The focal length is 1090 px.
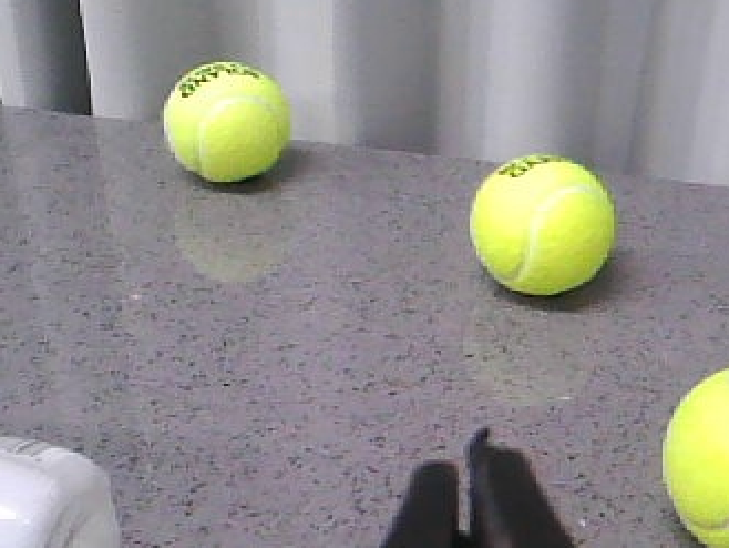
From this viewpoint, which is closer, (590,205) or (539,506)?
(539,506)

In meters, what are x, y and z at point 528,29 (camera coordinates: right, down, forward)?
(0.095, -0.142, 0.626)

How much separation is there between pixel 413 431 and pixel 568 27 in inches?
11.68

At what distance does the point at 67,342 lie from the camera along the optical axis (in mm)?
488

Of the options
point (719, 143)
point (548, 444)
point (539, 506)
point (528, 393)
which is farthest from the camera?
point (719, 143)

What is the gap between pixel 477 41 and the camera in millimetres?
654

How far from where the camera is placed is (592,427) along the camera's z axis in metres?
0.433

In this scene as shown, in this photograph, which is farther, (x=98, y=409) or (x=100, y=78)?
(x=100, y=78)

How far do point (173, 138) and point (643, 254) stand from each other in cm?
26.1

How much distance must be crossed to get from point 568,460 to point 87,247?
274 millimetres

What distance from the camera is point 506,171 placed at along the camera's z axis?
1.661 ft

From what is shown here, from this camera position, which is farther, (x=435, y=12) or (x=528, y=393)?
(x=435, y=12)

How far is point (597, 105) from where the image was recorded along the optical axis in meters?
0.657

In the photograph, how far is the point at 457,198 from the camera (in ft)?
2.006

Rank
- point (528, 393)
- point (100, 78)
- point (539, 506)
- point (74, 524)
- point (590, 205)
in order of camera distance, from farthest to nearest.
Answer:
point (100, 78) > point (590, 205) > point (528, 393) > point (74, 524) > point (539, 506)

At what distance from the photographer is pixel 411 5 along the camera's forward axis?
25.75 inches

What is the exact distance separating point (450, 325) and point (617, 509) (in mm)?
132

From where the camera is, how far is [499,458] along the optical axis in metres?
0.115

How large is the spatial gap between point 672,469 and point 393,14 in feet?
1.217

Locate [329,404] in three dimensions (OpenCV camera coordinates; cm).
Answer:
(-1.4, 5.3, 44.7)

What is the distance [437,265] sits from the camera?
546 mm

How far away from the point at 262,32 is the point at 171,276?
213 millimetres

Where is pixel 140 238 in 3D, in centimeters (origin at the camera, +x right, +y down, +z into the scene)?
(-11.4, -1.8, 57.1)
